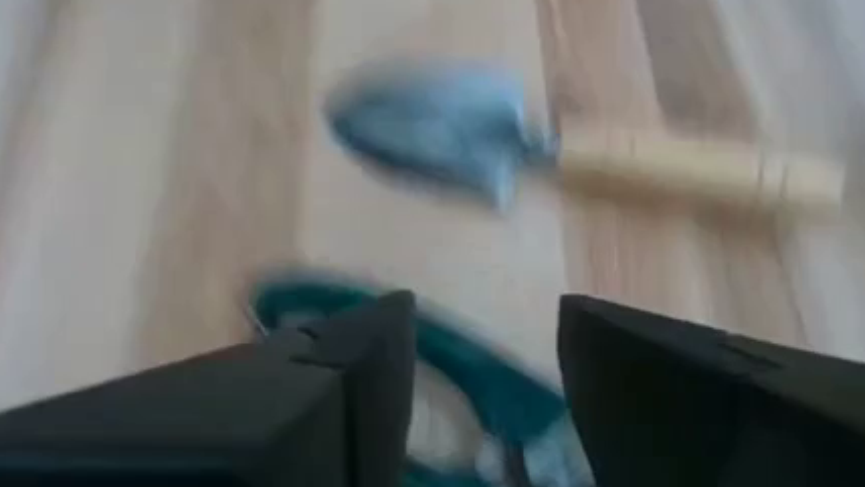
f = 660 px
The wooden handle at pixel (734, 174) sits 22.6 cm from the camera.
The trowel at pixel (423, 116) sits 23.6 cm from the camera.
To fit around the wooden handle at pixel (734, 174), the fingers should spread 2.0 cm.
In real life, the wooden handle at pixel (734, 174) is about 9.6 cm long.
